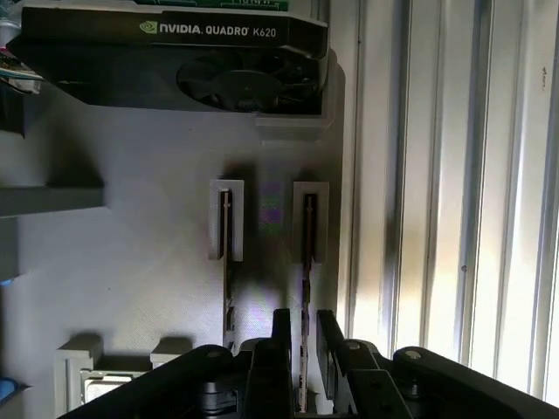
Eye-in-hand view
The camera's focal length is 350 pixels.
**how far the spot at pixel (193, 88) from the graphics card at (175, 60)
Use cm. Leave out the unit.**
2.0

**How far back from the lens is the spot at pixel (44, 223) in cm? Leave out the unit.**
17.0

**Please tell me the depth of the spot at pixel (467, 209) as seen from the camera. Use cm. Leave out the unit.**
17.2

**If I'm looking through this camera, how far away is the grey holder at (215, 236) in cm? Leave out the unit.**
14.7

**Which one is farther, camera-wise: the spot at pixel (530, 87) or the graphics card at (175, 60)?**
spot at pixel (530, 87)

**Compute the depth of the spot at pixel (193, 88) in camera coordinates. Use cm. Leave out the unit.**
12.0

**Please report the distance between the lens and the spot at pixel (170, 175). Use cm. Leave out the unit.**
16.8

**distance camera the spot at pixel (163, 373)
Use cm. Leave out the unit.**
9.6

